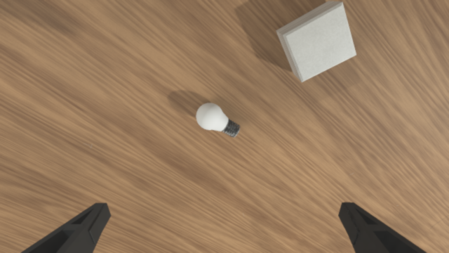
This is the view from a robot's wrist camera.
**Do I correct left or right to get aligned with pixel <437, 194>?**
Right

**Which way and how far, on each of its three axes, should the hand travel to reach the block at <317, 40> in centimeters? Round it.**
6 cm right / 6 cm up / 8 cm forward

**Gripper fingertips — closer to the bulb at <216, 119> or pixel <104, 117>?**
The bulb at <216, 119>

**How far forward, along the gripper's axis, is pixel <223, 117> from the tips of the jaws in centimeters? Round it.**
8 cm

